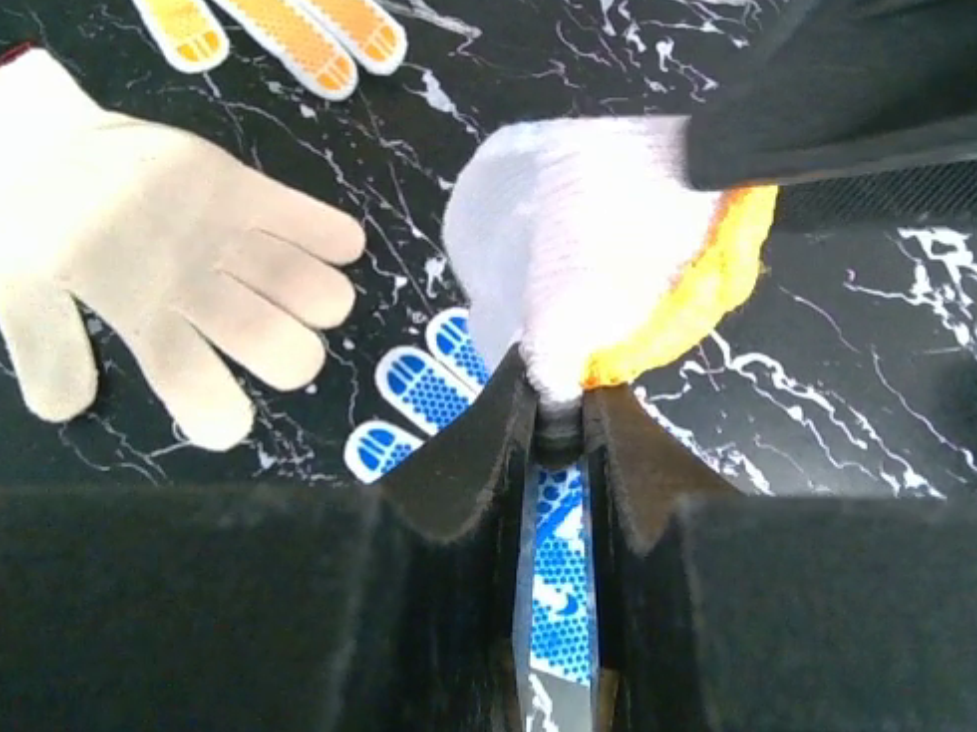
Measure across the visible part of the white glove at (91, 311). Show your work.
Real size ≈ 14.7 cm
Edge pixels: (36, 414), (188, 133)
Apparent size = √((188 − 36)² + (414 − 133)²) = 319 px
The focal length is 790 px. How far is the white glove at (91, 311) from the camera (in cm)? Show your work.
Depth = focal length × real size / apparent size = 790 × 14.7 / 319 = 36.4 cm
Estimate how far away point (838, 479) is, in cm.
39.6
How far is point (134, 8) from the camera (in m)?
0.414
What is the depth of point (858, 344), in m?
0.422
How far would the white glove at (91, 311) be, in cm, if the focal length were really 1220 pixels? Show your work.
Depth = focal length × real size / apparent size = 1220 × 14.7 / 319 = 56.2 cm
